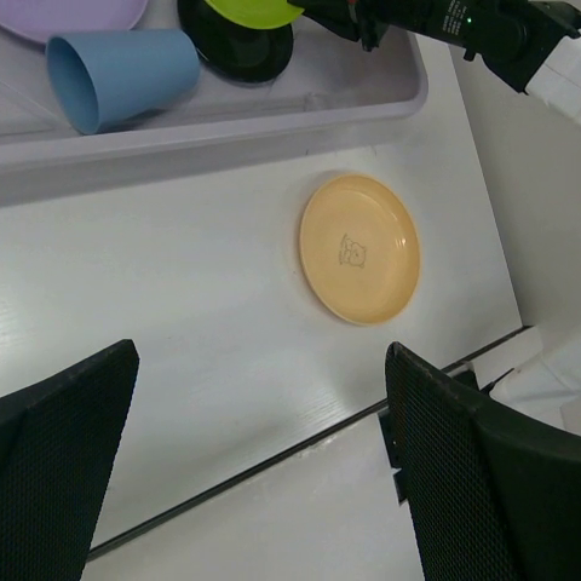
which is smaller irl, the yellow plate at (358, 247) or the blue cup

the blue cup

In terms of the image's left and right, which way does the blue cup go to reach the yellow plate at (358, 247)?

right

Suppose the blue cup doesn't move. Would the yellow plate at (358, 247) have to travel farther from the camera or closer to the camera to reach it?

closer

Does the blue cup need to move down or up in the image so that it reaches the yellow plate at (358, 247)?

down

